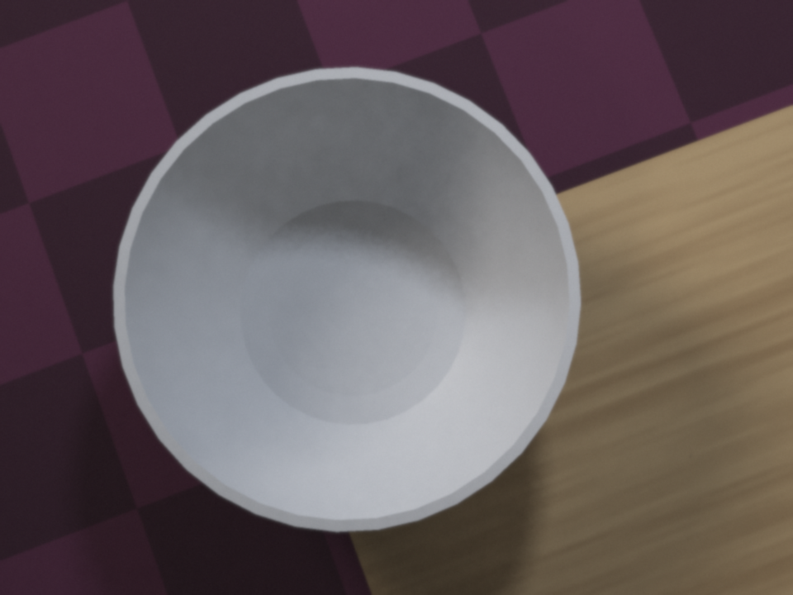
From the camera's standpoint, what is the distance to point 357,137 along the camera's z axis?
1.341ft

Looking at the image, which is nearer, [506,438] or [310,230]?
[506,438]

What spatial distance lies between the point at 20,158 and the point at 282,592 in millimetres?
151

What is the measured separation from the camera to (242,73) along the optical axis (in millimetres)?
432

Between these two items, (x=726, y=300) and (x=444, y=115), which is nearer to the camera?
(x=444, y=115)

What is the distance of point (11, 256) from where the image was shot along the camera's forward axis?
16.79 inches

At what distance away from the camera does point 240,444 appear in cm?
39.7

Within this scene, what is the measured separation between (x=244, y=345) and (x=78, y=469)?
0.199ft

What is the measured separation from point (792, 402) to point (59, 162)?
0.748ft

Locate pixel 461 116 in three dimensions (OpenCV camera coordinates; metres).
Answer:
(0.018, -0.049, 0.388)

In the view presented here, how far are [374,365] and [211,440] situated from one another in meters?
0.054

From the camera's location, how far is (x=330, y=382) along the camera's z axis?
416 mm

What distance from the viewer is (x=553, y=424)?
41.7cm

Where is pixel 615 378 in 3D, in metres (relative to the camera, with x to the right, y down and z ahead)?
(0.064, 0.023, 0.418)

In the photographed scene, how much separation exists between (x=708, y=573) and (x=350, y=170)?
155mm

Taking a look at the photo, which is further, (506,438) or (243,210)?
(243,210)

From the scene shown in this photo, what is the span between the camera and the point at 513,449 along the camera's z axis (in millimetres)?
374

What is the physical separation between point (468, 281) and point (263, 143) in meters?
0.071

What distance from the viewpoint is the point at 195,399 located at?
397mm

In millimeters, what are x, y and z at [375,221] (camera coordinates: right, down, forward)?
(-6, -22, 421)

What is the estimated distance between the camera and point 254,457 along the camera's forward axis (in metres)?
0.395
